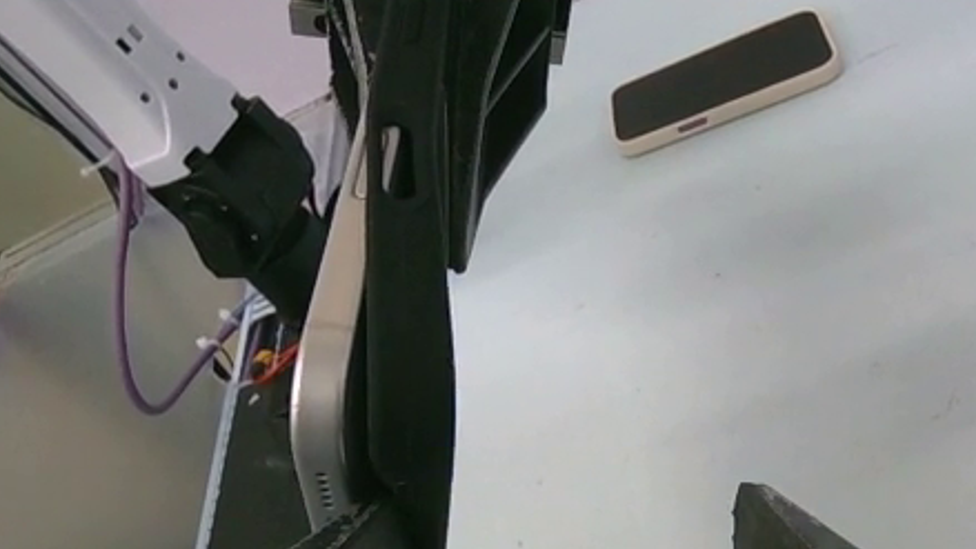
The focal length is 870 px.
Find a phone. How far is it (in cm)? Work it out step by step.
Position in the image: (788, 58)
Endpoints: (615, 124), (833, 40)
Size in pixels = sqrt((833 - 615)**2 + (124 - 40)**2) = 234 px
Physical size ~ 14.8 cm
Depth = focal length * physical size / size in pixels = 870 * 14.8 / 234 = 55.0 cm
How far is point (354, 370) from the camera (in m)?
0.129
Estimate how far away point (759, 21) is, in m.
0.610
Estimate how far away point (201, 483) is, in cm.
56.6
